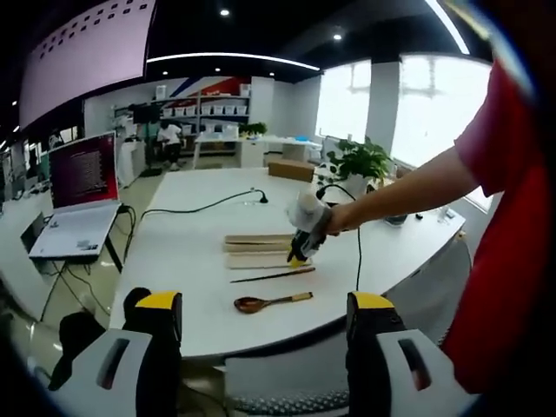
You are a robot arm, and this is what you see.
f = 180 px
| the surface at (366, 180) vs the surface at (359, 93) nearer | The surface at (366, 180) |
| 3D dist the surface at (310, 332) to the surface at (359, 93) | 430.4 centimeters |
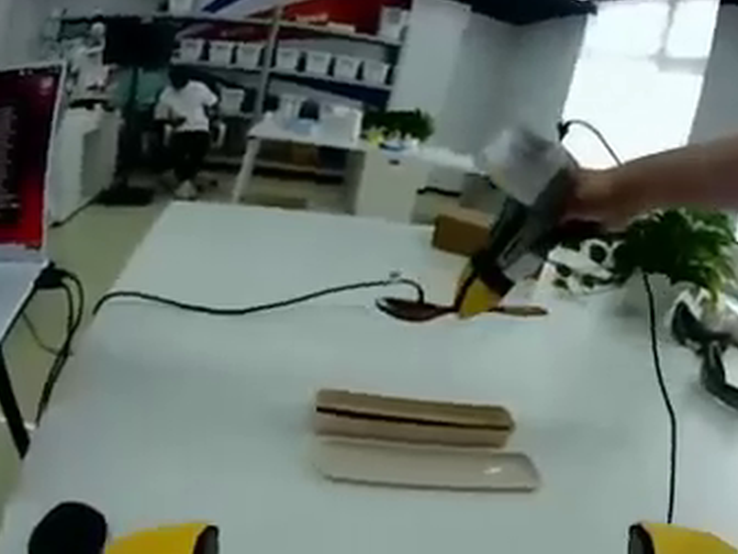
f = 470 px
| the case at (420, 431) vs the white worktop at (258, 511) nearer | The white worktop |
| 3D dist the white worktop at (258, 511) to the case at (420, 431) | 20.3 centimeters |
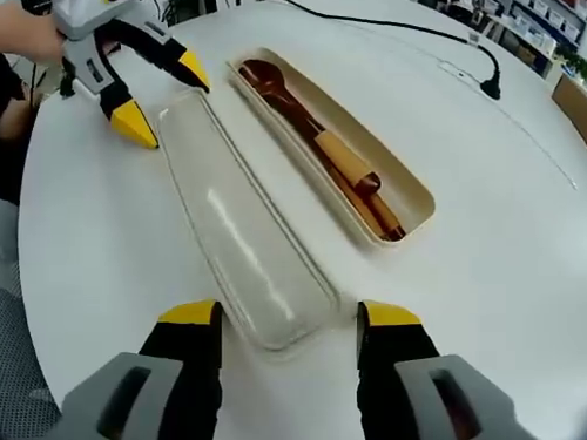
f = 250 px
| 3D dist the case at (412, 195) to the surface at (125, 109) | 21.4 centimeters |
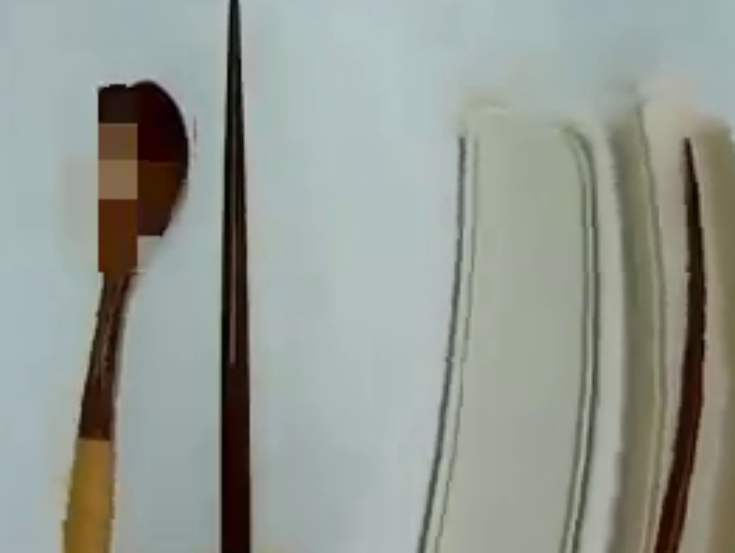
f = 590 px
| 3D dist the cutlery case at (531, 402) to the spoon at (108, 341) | 14.1 centimeters |
